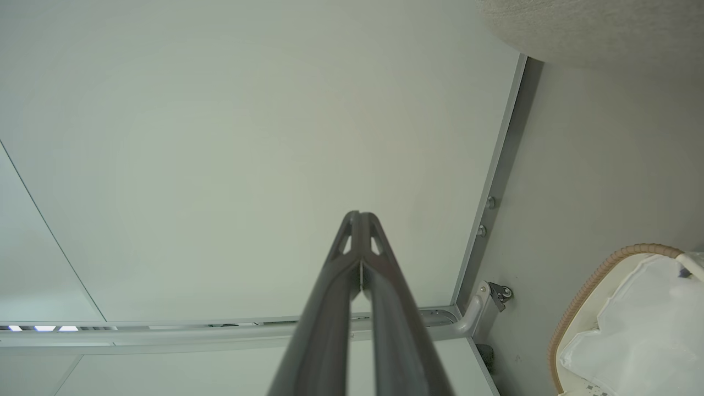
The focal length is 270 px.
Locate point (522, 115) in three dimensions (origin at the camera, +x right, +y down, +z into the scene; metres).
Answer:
(0.434, -0.208, 0.675)

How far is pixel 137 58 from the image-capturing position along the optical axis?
0.515 metres

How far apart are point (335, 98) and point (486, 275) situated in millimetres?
706

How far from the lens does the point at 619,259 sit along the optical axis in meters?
0.315

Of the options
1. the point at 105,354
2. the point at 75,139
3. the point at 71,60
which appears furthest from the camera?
the point at 105,354

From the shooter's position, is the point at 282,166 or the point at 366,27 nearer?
the point at 366,27

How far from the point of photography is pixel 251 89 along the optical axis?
571 mm

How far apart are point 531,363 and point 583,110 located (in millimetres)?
599

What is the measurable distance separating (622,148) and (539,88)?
0.253 meters

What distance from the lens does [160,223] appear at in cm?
68.9

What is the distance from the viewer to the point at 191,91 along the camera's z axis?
558mm

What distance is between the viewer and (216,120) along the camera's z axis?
58.9 cm

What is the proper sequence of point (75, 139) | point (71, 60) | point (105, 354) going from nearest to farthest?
point (71, 60) < point (75, 139) < point (105, 354)

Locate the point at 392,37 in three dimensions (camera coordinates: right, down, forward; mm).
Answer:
(83, -327, 546)

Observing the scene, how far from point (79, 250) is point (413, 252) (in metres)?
0.931

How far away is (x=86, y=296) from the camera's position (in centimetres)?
75.9

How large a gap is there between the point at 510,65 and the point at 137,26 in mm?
764

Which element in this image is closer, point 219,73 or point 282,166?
point 219,73

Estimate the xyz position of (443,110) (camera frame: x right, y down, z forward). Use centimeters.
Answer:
(21.1, -20.2, 62.0)

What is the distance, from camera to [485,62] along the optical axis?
0.576 m

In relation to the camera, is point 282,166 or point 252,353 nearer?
point 282,166

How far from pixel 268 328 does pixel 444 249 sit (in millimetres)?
590

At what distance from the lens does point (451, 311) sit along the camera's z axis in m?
0.924
